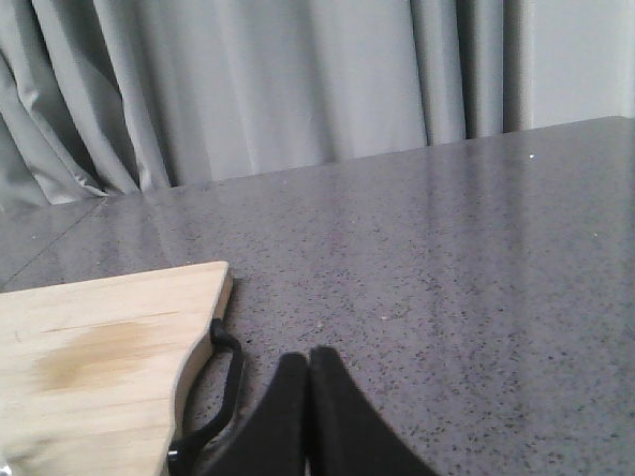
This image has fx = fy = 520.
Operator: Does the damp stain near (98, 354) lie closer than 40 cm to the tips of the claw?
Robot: yes
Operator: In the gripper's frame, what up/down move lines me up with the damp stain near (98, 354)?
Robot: down 8.9 cm
